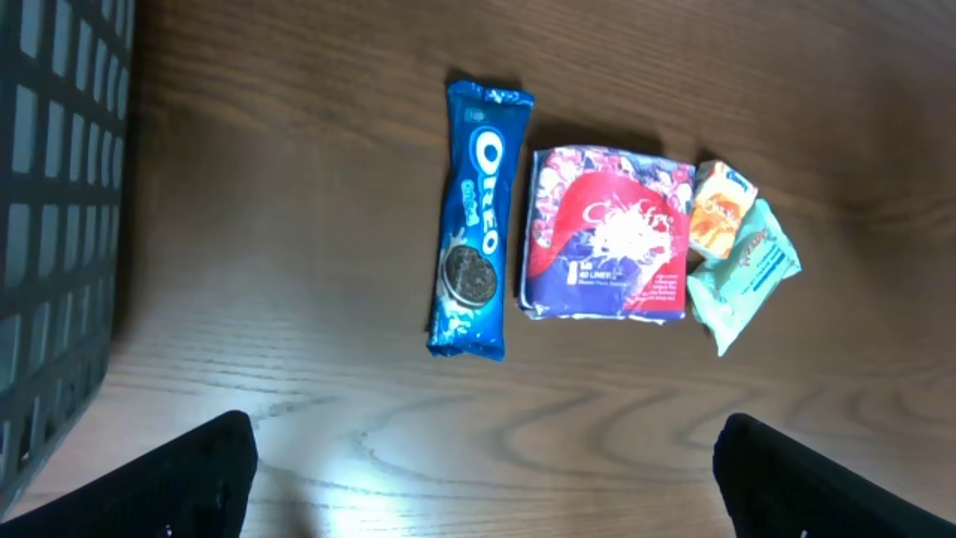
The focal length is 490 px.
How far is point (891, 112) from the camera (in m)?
0.51
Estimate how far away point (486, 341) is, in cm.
36.3
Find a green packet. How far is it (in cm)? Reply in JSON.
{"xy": [732, 283], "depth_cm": 41.6}
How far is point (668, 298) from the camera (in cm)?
37.1
